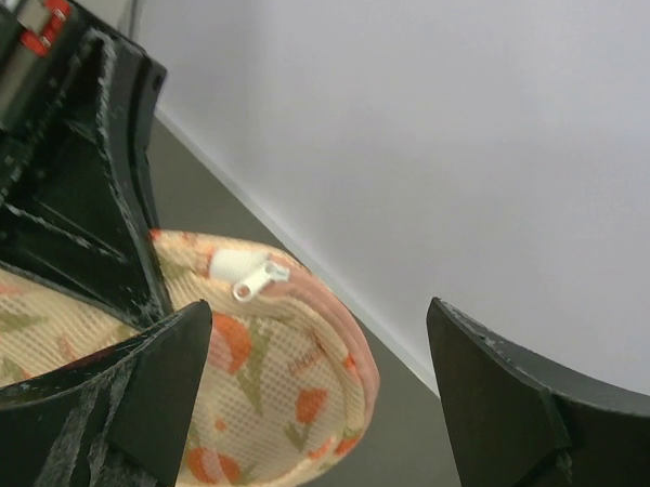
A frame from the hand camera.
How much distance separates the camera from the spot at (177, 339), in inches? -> 4.6 in
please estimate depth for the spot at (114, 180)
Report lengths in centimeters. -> 17.0 cm
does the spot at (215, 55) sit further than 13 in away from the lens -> yep
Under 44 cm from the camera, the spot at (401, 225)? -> nope
